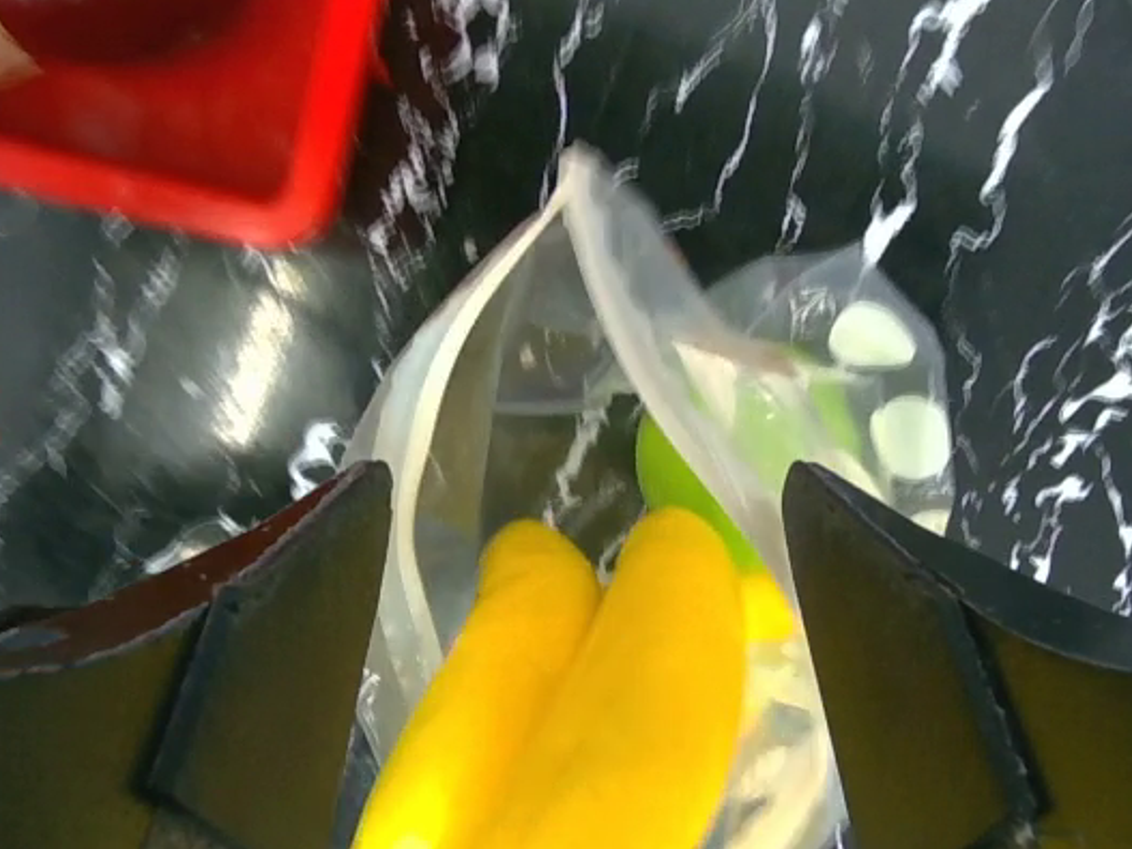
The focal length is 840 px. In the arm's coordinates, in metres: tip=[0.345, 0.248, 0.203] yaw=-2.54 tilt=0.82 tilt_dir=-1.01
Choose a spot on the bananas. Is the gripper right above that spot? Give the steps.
Bananas: pixel (587, 703)
Where the gripper would land: (573, 392)
Error right in the picture ≈ 0.000 m
Error up in the picture ≈ -0.051 m
Picture right, in the arm's axes = (cos(yaw), sin(yaw)) = (cos(-2.54), sin(-2.54)) = (-0.824, -0.566)
Picture up, in the arm's axes = (-sin(yaw), cos(yaw)) = (0.566, -0.824)
Move = error right × picture right + error up × picture up = 0.000 × (-0.824, -0.566) + (-0.051) × (0.566, -0.824) = (-0.029, 0.042) m
New position = tip + move = (0.345, 0.248) + (-0.029, 0.042) = (0.316, 0.290) m
Length of the move = √((-0.029)² + 0.042²) = 0.051 m
Lined up (within 0.02 m)? 0.051 ≥ 0.02, so no
